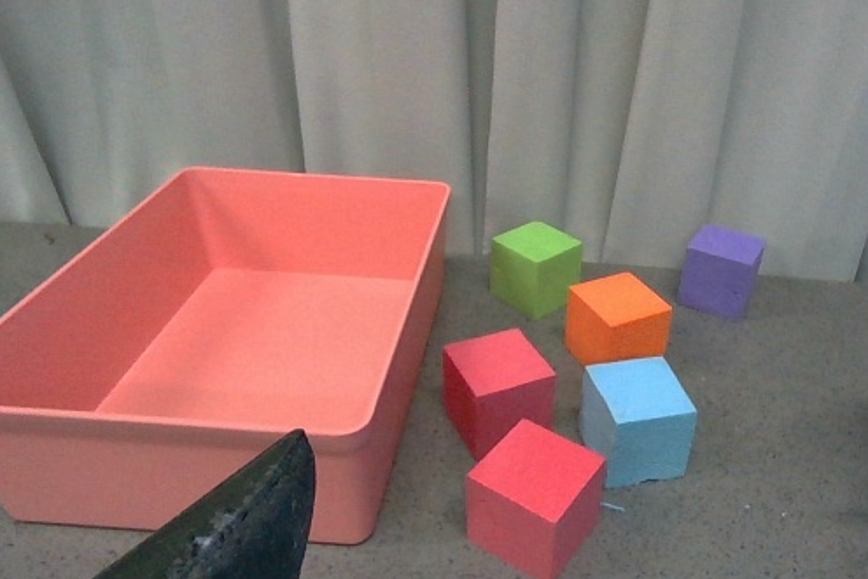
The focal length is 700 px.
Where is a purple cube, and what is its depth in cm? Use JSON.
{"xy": [721, 258], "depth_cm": 63.0}
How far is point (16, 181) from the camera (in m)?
0.72
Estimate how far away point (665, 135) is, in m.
0.65
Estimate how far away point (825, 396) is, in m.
0.57
